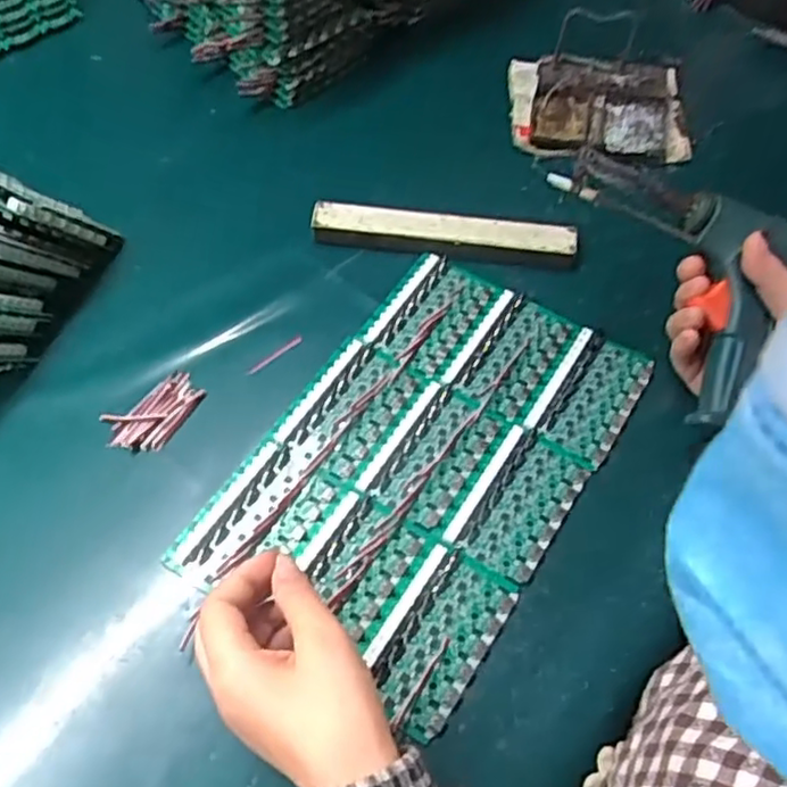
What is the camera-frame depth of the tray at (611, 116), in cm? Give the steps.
Opposite edges: (509, 102), (683, 114)
Physical size parallel to the image plane ≈ 15.2 cm
Apparent size = √((683 - 509)² + (114 - 102)²) = 174 px
Focal length ≈ 730 px
Distance = focal length × physical size / apparent size = 730 × 15.2 / 174 = 63.8 cm
